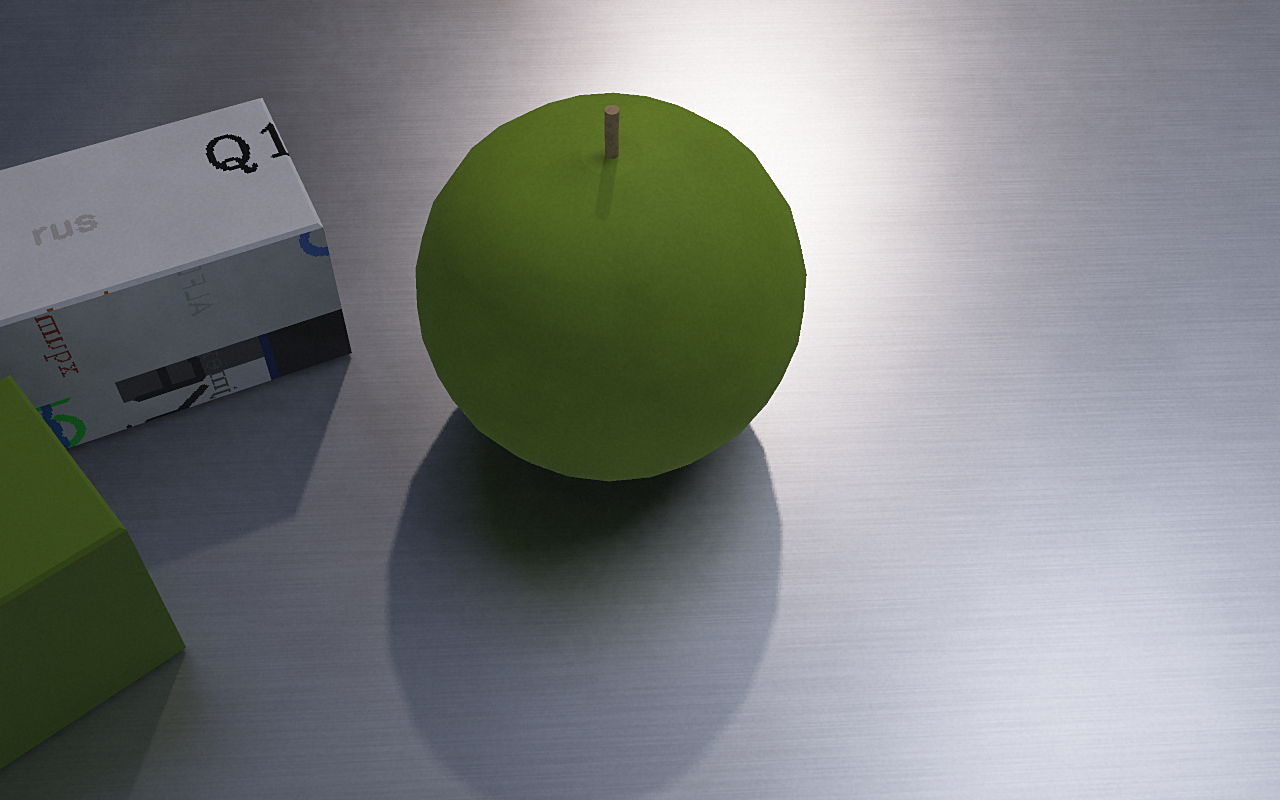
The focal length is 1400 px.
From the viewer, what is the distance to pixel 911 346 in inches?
12.30

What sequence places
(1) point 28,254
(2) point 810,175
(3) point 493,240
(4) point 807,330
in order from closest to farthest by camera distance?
(3) point 493,240
(1) point 28,254
(4) point 807,330
(2) point 810,175

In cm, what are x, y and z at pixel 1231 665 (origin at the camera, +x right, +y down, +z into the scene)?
(11.2, 5.0, 26.6)

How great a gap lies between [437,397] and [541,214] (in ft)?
0.238

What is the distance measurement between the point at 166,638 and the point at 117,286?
0.219ft

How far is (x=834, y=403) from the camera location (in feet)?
0.991

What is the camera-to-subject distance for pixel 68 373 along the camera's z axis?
0.275 meters

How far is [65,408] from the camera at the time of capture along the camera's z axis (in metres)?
0.282

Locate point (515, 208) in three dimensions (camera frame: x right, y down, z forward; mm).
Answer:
(-22, -33, 244)

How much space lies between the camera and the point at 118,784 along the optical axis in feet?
0.811

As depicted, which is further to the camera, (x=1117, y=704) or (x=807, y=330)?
(x=807, y=330)

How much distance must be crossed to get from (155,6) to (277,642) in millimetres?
202

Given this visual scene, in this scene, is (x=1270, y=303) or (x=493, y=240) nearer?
(x=493, y=240)

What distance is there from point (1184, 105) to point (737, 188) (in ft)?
0.567

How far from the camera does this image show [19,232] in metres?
0.273

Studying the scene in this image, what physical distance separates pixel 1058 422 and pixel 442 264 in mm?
137

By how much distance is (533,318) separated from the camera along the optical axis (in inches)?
9.45

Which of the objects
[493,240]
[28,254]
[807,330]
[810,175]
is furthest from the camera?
[810,175]

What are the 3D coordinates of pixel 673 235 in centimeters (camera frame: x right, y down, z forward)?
(0.6, -2.8, 24.0)

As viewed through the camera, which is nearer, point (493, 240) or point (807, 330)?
point (493, 240)

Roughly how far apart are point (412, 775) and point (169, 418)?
9.8 cm

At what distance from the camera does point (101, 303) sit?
0.872 ft

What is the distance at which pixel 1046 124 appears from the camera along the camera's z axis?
14.11 inches
